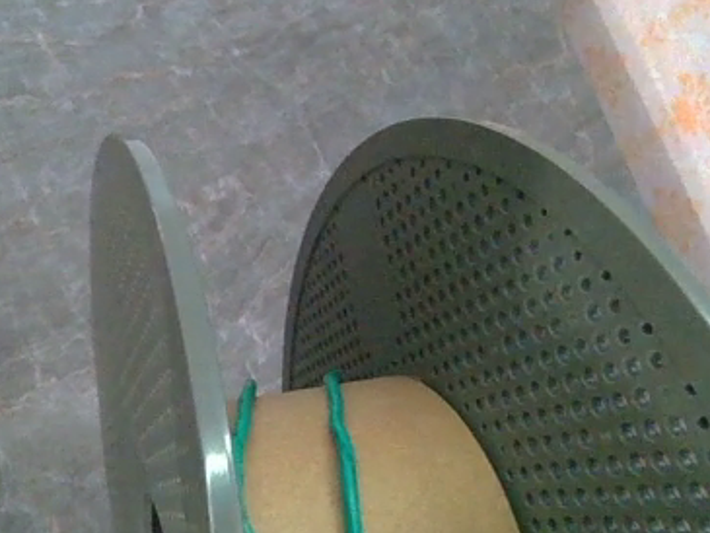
1. The spot at (652, 481) vs the spot at (481, 286): is the first one nearer the camera?
Yes.
2. What's the distance between the spot at (269, 214) and the spot at (401, 518) (m)? Reply in plain English.
Just about 0.332 meters.
3. Less than 0.09 meters between the lens and the spot at (563, 390)?
No.
4. For this image, determine the depth of the spot at (401, 518). Give it in m. Reply in plain English.
I'd say 0.137 meters.
5. From the camera, how far is the spot at (631, 413) (m)? Reply in plain English.
About 0.123 meters.
6. The spot at (269, 214) is how far from the camera (m)? Reply in plain English.
About 0.455 meters from the camera.
7. Along the viewing direction, how far away is the spot at (181, 86) (m)? Reply in plain English.
About 0.462 meters.
